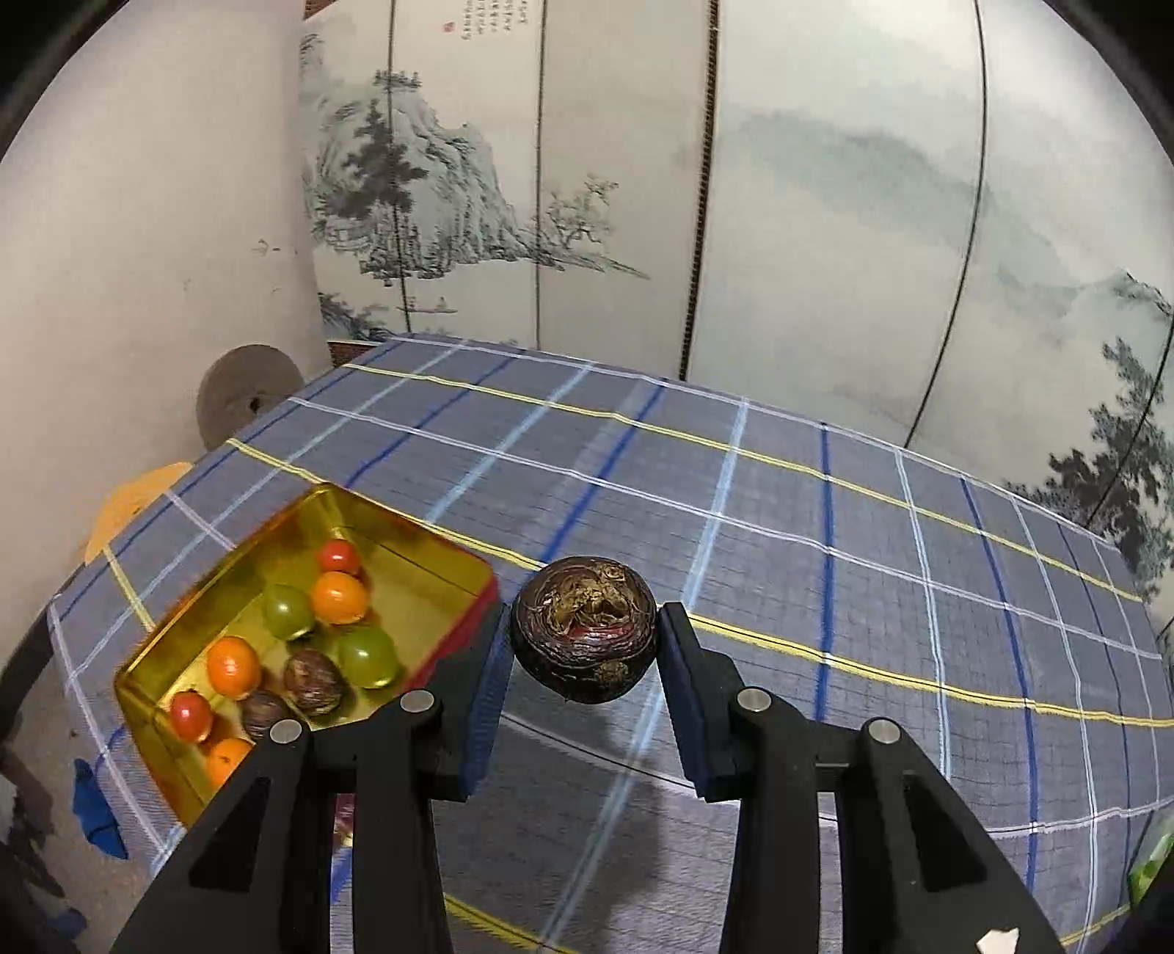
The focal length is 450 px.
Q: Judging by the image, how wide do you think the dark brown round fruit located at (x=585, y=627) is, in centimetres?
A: 3.8 centimetres
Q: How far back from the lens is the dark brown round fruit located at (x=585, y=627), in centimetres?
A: 10.8 centimetres
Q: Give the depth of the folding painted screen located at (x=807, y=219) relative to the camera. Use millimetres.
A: 602 millimetres
